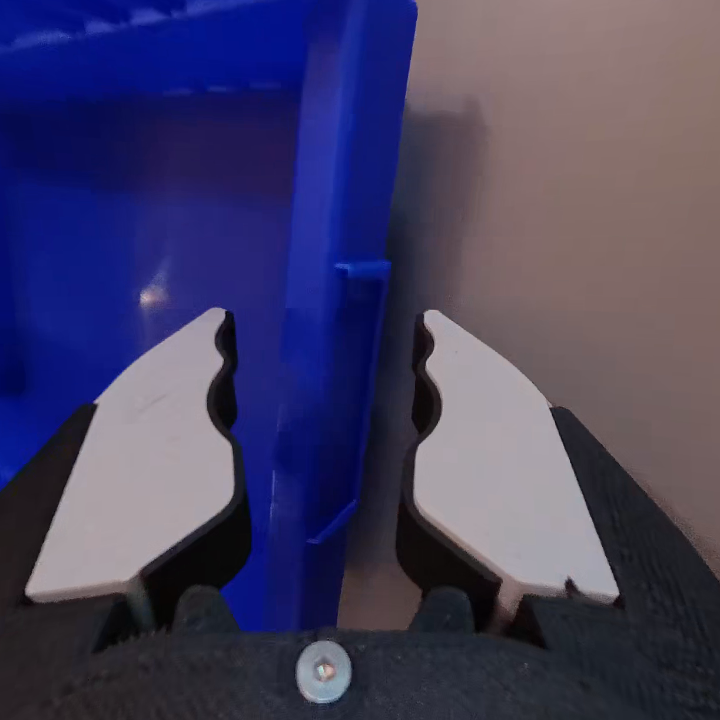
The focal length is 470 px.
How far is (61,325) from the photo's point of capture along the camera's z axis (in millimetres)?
269

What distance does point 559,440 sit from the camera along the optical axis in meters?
0.088

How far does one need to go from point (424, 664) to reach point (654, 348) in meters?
0.107

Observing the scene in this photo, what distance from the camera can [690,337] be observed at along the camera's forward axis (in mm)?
123

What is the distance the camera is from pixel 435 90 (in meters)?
0.141

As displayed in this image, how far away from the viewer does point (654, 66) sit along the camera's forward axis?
11.5 centimetres

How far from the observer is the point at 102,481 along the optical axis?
73 mm

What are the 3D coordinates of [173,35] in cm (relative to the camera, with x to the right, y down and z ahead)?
(-5.6, -9.7, 13.5)

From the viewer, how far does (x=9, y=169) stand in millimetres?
264

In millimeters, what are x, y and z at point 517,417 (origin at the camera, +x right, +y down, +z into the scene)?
(29, 11, 93)

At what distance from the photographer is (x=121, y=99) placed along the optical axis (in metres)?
0.202

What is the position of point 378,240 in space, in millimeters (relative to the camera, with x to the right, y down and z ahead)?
(4, -32, 125)

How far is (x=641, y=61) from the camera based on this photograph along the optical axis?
0.381ft

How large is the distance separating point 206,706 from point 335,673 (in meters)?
0.014
